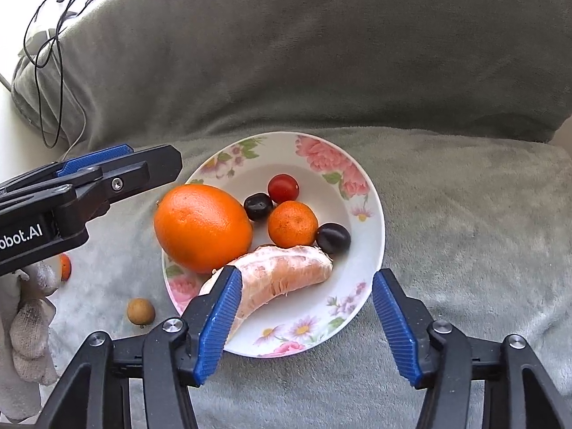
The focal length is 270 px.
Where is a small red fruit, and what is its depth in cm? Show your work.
Position in the image: (282, 188)
Opposite edges: (267, 191), (297, 184)
Apparent span = √((297 - 267)² + (191 - 184)²) = 31 px
Real span ≈ 2.5 cm
Distance from the camera = focal length · real span / apparent span = 270 · 2.5 / 31 = 21.8 cm
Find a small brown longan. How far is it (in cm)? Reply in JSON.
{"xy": [142, 312], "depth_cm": 19.6}
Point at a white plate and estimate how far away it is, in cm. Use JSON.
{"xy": [299, 320], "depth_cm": 17.3}
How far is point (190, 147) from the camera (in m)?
0.285
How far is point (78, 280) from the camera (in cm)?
25.1
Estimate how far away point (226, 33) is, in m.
0.193
